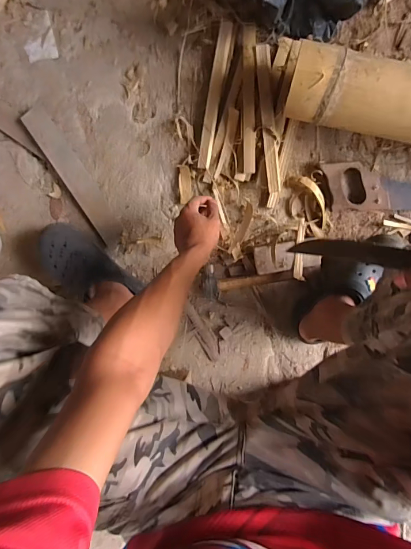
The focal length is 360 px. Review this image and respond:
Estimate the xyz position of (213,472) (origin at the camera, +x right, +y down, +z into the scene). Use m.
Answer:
(0.009, 0.240, 0.437)

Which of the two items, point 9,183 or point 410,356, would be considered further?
point 9,183

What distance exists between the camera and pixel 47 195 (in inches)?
31.28

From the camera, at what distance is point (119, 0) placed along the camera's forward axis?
738mm

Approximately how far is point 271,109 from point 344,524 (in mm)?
655

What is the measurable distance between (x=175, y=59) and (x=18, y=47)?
0.349m

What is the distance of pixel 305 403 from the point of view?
1.476ft

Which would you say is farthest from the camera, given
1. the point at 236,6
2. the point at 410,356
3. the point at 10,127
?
the point at 10,127

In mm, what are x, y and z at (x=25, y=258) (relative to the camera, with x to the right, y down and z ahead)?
(-411, -37, 817)

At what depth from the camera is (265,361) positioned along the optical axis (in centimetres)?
81.0

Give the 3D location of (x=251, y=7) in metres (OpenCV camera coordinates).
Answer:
(0.087, -0.508, 0.685)

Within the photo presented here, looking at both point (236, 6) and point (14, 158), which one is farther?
point (14, 158)

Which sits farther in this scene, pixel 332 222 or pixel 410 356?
pixel 332 222

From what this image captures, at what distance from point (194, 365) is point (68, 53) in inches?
28.76

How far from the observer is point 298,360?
79.9cm

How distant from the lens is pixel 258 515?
370 millimetres

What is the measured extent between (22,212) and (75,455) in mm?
665

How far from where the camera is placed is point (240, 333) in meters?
0.807

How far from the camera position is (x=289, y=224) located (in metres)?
0.754

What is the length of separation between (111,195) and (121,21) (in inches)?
13.97

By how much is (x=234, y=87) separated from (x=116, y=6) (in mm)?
307

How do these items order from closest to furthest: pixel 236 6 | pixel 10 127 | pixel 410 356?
pixel 410 356 < pixel 236 6 < pixel 10 127

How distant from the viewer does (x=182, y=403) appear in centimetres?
50.5
